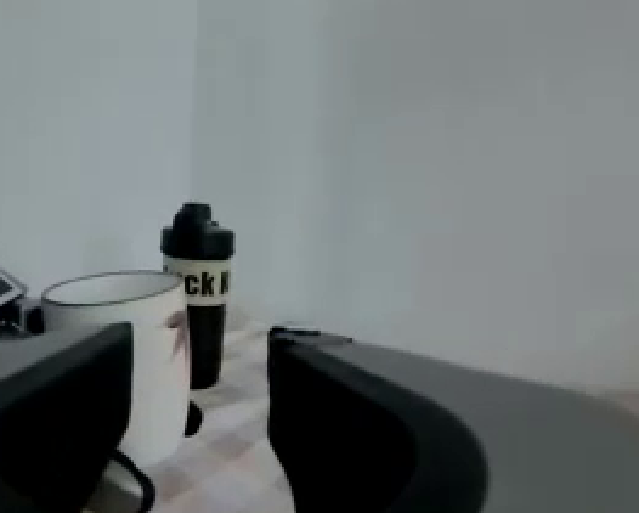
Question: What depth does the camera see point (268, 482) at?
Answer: roughly 30.1 cm

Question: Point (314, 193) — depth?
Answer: roughly 61.4 cm

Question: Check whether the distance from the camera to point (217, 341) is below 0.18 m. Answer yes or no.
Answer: no

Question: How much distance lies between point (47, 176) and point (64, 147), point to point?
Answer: roughly 6.0 cm

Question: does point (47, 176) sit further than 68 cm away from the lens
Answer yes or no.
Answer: no

